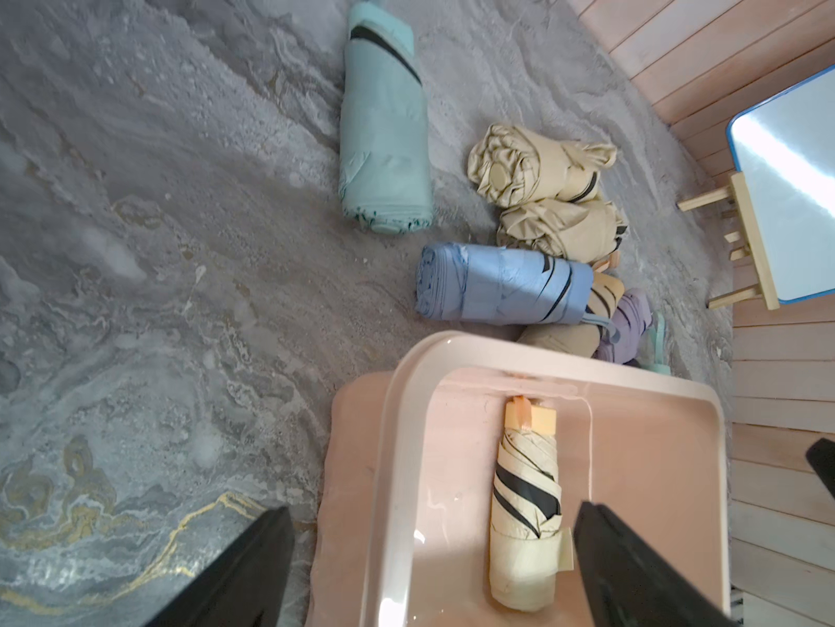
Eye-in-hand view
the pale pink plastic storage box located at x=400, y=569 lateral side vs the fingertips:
left
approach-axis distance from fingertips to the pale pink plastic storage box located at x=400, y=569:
0.6 centimeters
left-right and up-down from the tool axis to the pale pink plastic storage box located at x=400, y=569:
1.1 centimeters left, 3.2 centimeters down
